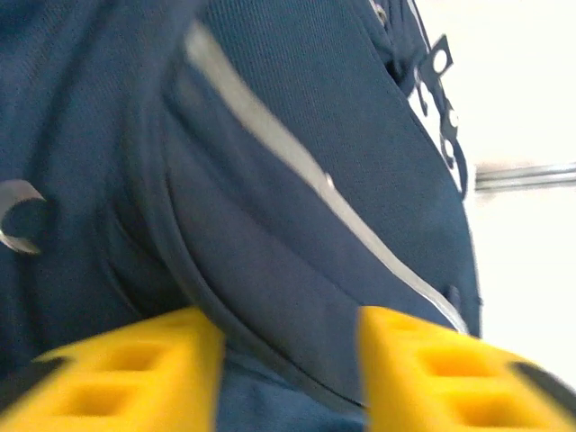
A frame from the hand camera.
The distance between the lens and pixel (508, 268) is 67.4 centimeters.
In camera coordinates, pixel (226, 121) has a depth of 9.5 centimeters.
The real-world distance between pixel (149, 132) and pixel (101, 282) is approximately 3.7 centimeters.
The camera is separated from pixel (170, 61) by 8.3 centimeters.
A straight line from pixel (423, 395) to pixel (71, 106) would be 9.4 centimeters long.
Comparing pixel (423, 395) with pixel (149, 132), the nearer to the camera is pixel (423, 395).
